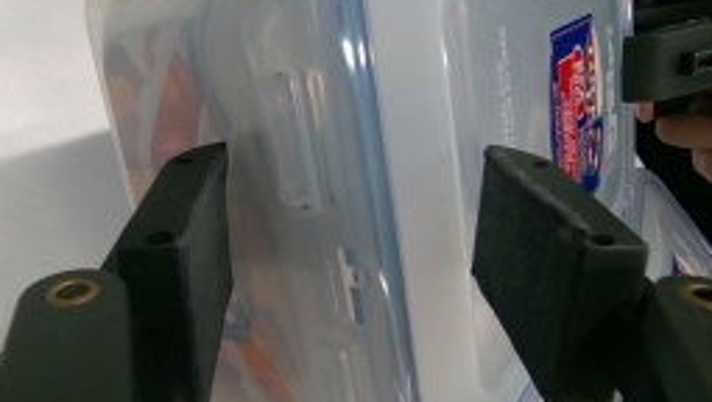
The real-world distance between point (501, 51) and point (568, 129) is approximately 5.5 cm.
Point (23, 274) has a depth from the camera of 13.4 cm.
As for point (629, 386) and point (568, 129), the farther away is point (568, 129).
The actual distance between point (350, 358) and point (629, 386) is close to 4.8 cm.
